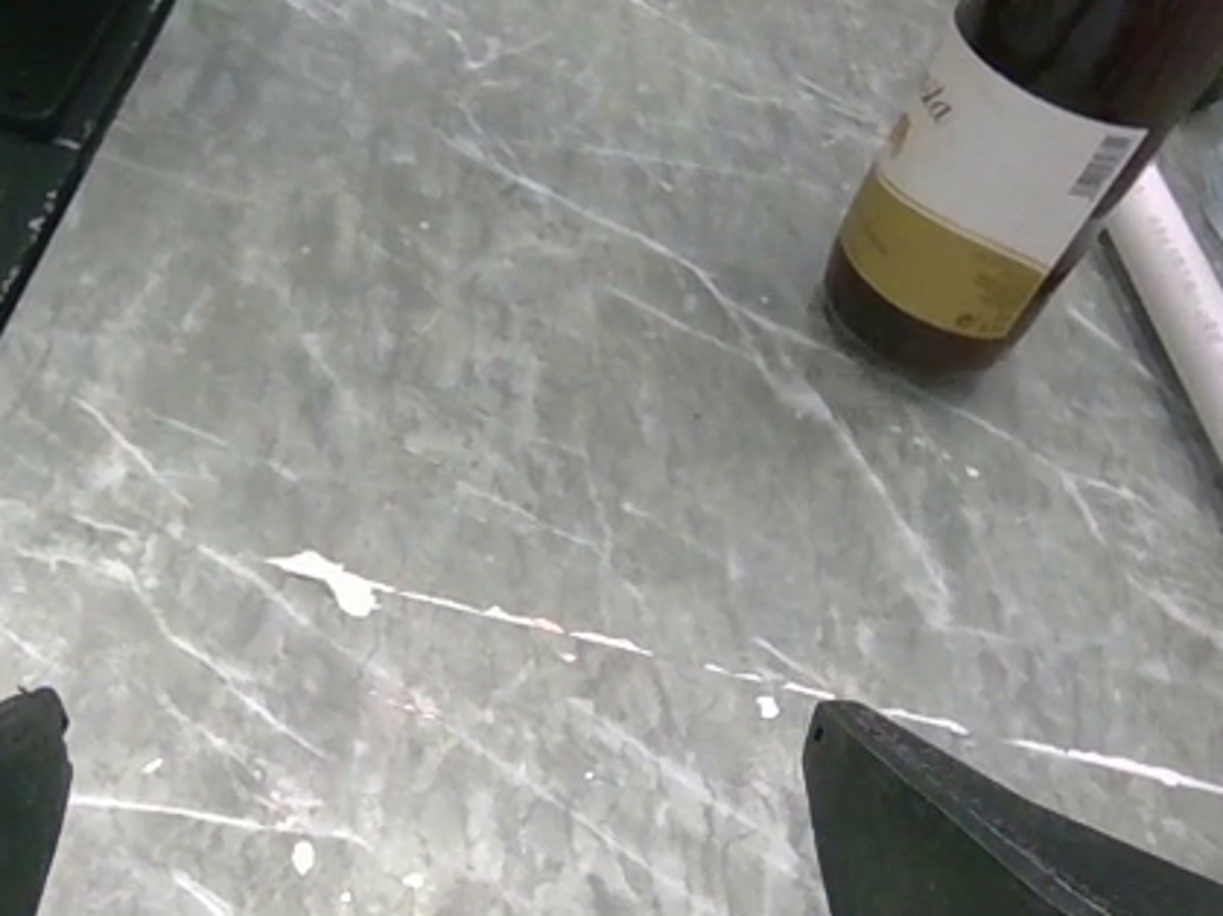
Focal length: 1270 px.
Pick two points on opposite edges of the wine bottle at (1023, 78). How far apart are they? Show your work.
Physical size ≈ 6.9 cm
Endpoints: (945, 32), (1151, 153)
Apparent size = √((1151 − 945)² + (153 − 32)²) = 239 px
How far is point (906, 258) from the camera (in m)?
0.410
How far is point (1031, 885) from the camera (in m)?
0.089
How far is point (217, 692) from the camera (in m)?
0.348
